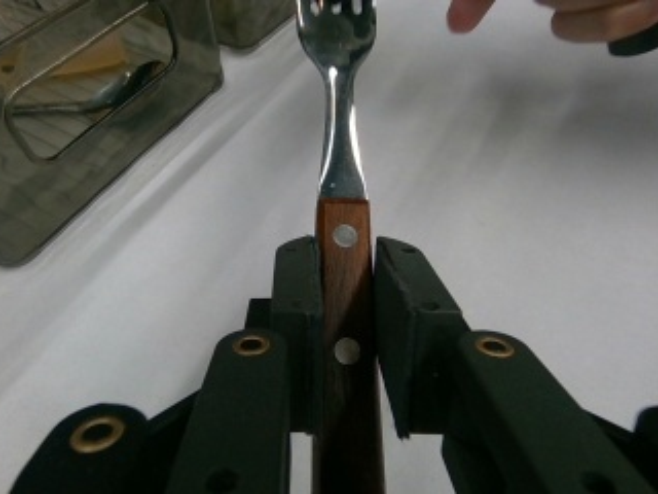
Q: Quick check: how far is the riveted wood grip located at (340, 206) from point (484, 348) (centimetres)?
A: 4.3 centimetres.
Q: How far from the camera would you say the riveted wood grip located at (340, 206) is (centimetres)?
A: 9.8 centimetres.
Q: Now find how far point (68, 305) is from point (305, 280). Give it in centimetres.
A: 13.3 centimetres.
Q: When you look at this picture and think about how far things are from the camera, which would you say is nearer, point (305, 280) or point (9, 19)?
A: Point (305, 280).
Q: Could you estimate how far point (541, 64) is from the camera (centimetres)?
A: 26.7 centimetres.
